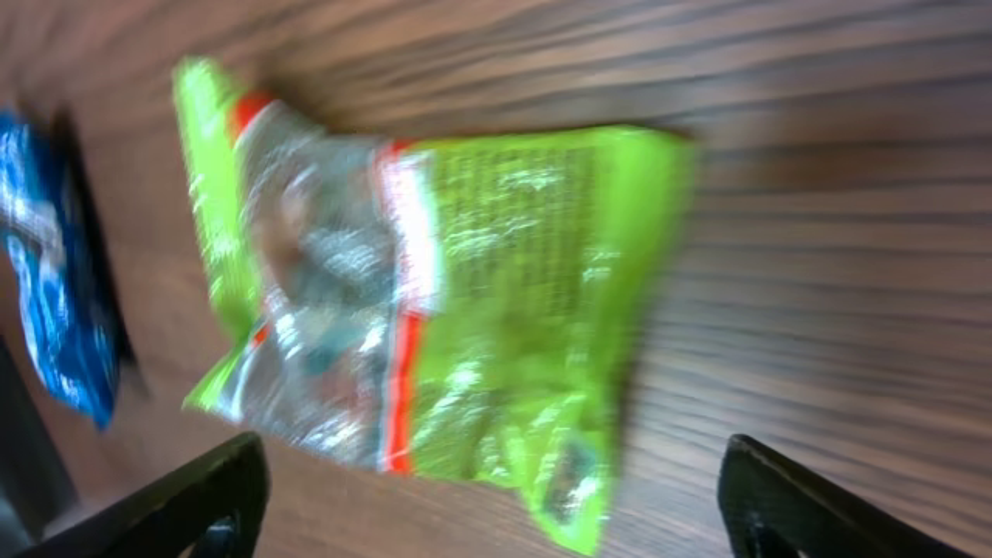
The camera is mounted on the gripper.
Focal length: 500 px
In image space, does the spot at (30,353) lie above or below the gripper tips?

above

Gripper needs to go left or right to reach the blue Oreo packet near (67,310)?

left

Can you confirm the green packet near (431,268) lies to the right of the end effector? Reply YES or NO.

NO

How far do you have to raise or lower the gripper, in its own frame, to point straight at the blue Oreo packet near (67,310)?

63 mm down

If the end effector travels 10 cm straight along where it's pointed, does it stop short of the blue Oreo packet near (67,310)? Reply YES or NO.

YES

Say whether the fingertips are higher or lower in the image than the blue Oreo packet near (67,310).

lower

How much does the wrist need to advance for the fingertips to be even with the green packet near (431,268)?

70 mm

